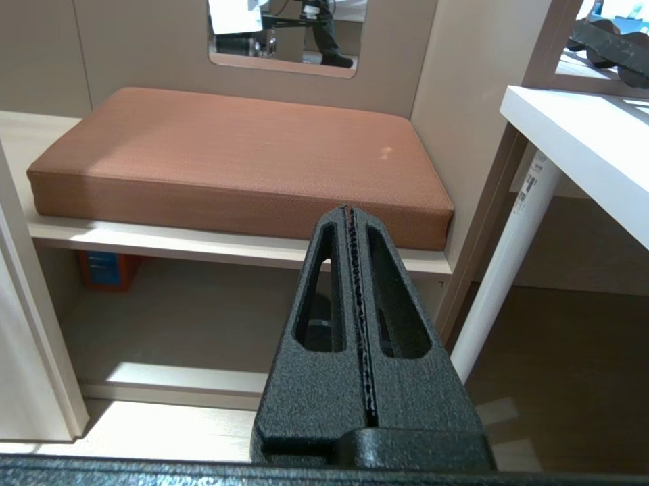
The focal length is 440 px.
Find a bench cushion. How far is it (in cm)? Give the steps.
Position in the image: (236, 155)
Edges: (49, 147), (442, 183)
Size in the image = √((442 - 49)² + (183 - 147)²) = 395 px
Physical size ≈ 65.7 cm
Distance = focal length × physical size / size in the image = 440 × 65.7 / 395 = 73.2 cm
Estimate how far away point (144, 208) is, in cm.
70.0
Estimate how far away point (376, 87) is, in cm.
100.8
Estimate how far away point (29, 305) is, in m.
0.64
